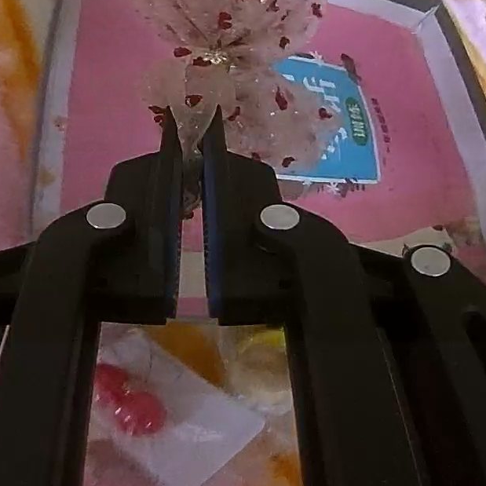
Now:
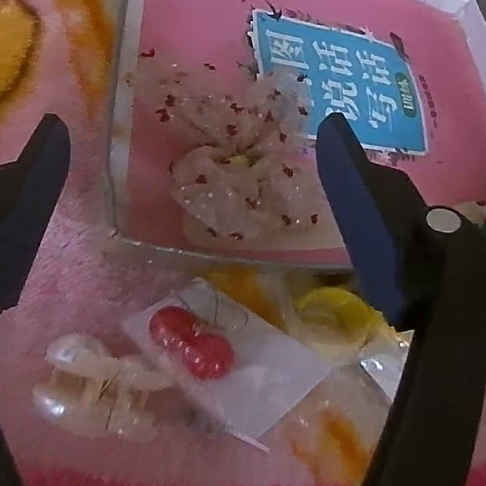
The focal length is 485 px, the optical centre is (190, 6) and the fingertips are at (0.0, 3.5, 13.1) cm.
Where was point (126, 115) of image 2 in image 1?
[56, 161]
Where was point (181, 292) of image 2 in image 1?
[115, 345]
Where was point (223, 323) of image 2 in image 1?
[156, 377]
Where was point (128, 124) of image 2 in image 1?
[58, 171]
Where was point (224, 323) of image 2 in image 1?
[157, 377]
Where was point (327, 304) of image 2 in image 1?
[271, 348]
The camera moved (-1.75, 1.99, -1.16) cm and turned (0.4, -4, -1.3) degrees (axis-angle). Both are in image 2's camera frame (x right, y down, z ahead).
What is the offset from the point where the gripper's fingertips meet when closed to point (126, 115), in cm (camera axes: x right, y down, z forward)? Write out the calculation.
Same point in image 1: (56, 161)
Lens distortion: too large to triangulate
Estimated depth ≈ 19.2 cm
Right of the camera = (x - centre x) · depth / focal length = (126 - 190) · 19.2 / 485 = -2.5 cm
Down from the camera = (y - centre y) · depth / focal length = (115 - 6) · 19.2 / 485 = 4.3 cm
From the fingertips = (right, down, depth) - fingertips = (-2.5, 4.3, 19.2) - (0.0, 3.5, 13.1) = (-2.5, 0.8, 6.1) cm
Between the fingers? no
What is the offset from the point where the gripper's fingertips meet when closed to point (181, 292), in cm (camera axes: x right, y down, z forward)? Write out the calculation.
Same point in image 1: (115, 345)
Lens distortion: too large to triangulate
Estimated depth ≈ 16.1 cm
Right of the camera ≈ -0.3 cm
Down from the camera ≈ 10.9 cm
From the fingertips = (right, down, depth) - fingertips = (-0.3, 10.9, 16.1) - (0.0, 3.5, 13.1) = (-0.3, 7.4, 3.0) cm
Between the fingers? no
